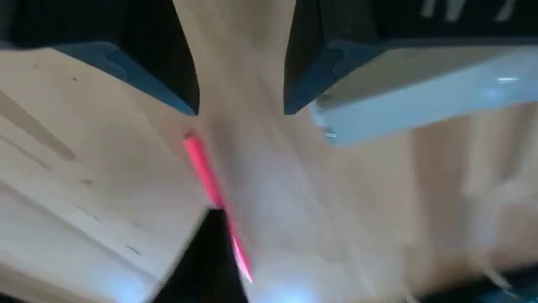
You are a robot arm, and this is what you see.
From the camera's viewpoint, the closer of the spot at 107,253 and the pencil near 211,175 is the pencil near 211,175.
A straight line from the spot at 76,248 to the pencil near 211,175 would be 4.7 in long.
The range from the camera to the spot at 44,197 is 6.4 in.
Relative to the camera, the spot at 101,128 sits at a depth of 5.6 in.
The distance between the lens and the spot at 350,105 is 4.5 in.
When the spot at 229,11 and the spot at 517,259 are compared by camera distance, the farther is the spot at 517,259.
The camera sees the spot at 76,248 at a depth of 7.7 in.
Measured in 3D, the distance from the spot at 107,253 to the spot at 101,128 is 4.6 in.
